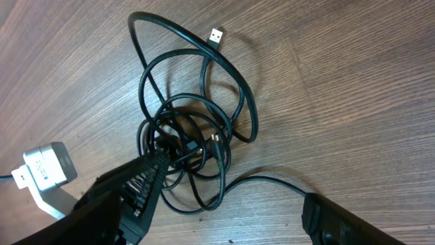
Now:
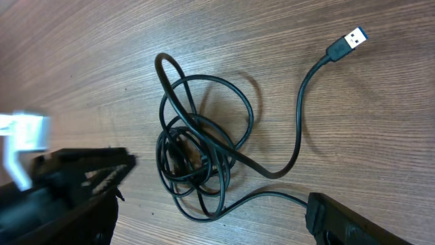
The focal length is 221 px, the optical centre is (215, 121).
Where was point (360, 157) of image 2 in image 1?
[269, 137]
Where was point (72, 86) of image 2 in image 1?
[35, 147]
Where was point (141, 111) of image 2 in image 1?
[96, 151]
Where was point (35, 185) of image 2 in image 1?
moved
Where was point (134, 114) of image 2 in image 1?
[93, 156]
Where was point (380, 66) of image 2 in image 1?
[253, 58]
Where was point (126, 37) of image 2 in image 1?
[64, 91]
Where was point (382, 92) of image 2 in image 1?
[263, 79]
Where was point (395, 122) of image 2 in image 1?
[281, 100]
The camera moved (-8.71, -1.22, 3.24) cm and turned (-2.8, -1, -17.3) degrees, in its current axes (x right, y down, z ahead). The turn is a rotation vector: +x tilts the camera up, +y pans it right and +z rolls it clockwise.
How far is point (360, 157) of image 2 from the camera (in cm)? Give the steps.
Match in image 1: (269, 137)
Lens distortion: small
With the camera's turn undone = (269, 137) rotated by (2.8, 1, 17.3) degrees = (267, 142)
Shift in x = 267 - 360 = -93 px
Pixels from centre = 267 - 215 = 52 px
Depth = (focal length · move right - pixels from centre · move ahead) / shift = (221 · (-8.71) - 52 · 3.24) / (-93) = (-1924.91 - 168.48) / (-93) = -2093.39 / (-93) = 22.5 cm
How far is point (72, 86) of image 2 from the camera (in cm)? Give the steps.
Match in image 1: (35, 147)
Lens distortion: small
With the camera's turn undone = (35, 147) rotated by (2.8, 1, 17.3) degrees = (43, 83)
Shift in x = 43 - 72 = -29 px
Pixels from centre = 43 - 215 = -172 px
Depth = (focal length · move right - pixels from centre · move ahead) / shift = (221 · (-8.71) - (-172) · 3.24) / (-29) = (-1924.91 - (-557.28)) / (-29) = -1367.63 / (-29) = 47.2 cm
